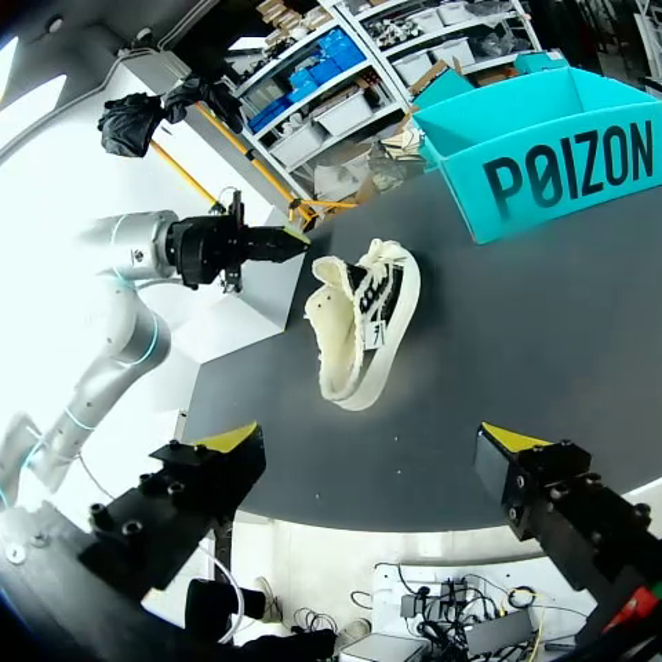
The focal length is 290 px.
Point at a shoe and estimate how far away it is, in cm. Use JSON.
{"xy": [363, 319], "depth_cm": 34.0}
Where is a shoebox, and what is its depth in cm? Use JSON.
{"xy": [557, 157], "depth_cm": 27.2}
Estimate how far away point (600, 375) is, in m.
0.229
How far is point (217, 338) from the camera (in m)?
0.605
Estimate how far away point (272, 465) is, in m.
0.404
